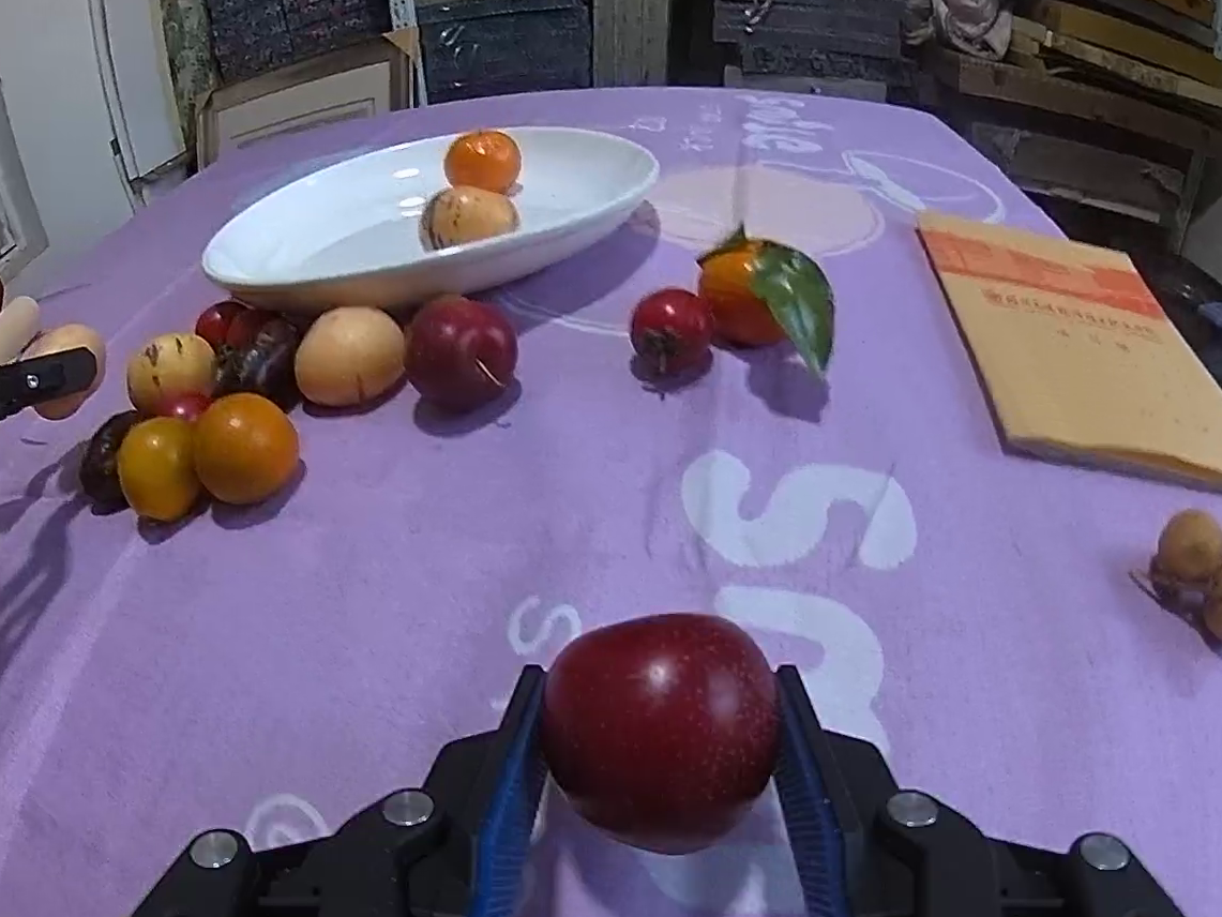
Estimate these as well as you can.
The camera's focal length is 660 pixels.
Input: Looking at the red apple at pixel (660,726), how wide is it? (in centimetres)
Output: 4.0cm
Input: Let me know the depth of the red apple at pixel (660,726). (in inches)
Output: 3.8in
